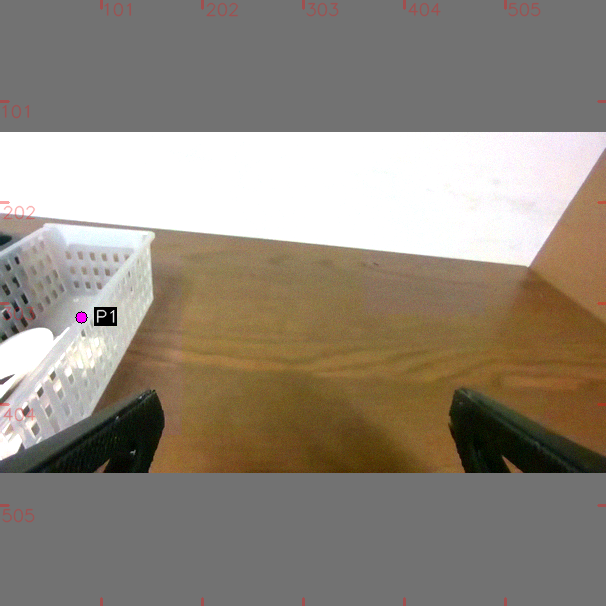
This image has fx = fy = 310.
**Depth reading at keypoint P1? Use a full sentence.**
From the lens, keypoint P1 is about 23.0 centimetres away.

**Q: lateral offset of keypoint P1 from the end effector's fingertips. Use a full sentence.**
The lateral shift required before the jaws line up with keypoint P1 is 16.5 centimetres left.

